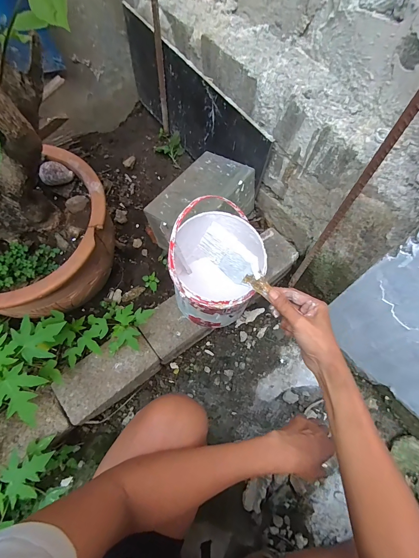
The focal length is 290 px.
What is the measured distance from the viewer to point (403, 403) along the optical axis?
65.3cm

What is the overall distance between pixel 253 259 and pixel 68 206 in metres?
0.43

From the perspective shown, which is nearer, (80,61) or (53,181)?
(53,181)

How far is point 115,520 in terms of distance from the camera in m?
0.29

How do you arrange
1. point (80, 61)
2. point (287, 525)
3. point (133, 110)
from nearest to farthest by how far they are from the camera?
point (287, 525), point (80, 61), point (133, 110)

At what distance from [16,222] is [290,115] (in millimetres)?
573

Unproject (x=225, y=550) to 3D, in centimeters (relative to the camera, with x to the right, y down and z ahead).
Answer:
(3.4, 57.5, 58.5)

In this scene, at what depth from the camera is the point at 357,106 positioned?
536 mm

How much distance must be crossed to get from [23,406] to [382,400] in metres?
0.80

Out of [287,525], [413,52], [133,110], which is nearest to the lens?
[413,52]

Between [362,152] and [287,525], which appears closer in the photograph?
[362,152]

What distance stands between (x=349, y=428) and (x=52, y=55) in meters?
1.02

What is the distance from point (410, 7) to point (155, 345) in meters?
0.70

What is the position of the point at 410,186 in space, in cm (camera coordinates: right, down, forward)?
(32.4, -14.9, 47.2)

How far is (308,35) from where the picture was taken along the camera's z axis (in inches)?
22.13

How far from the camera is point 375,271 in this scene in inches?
19.40

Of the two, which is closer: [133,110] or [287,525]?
[287,525]

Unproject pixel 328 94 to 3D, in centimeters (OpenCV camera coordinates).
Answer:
(21.9, -33.9, 54.2)

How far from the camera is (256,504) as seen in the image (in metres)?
0.60

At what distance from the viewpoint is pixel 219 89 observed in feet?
2.28

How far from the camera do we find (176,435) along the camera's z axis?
0.38 metres

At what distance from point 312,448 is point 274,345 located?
15.53 inches

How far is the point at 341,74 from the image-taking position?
0.55 meters
